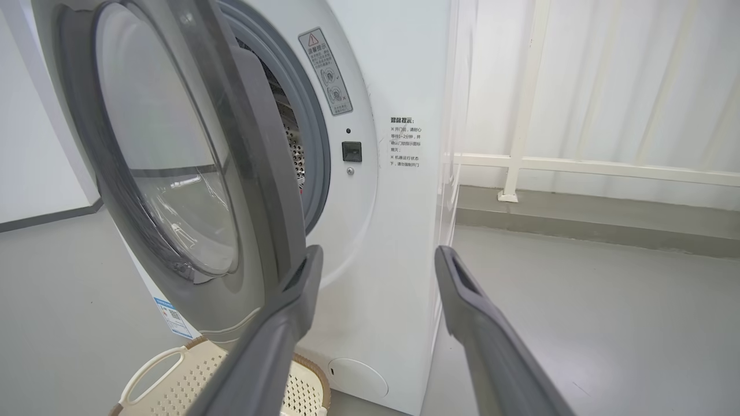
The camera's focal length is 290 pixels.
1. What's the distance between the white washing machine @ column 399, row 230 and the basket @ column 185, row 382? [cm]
46.5 cm
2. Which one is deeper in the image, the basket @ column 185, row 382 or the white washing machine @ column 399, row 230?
The basket
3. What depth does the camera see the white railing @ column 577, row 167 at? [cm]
94.2 cm
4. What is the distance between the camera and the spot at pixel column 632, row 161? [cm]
92.0 cm
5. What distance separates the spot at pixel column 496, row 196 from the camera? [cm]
109.1 cm
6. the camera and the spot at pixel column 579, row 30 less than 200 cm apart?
Yes
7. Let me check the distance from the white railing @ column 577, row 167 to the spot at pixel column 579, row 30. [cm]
42.6 cm
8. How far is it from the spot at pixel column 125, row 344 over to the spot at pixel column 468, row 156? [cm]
113.5 cm
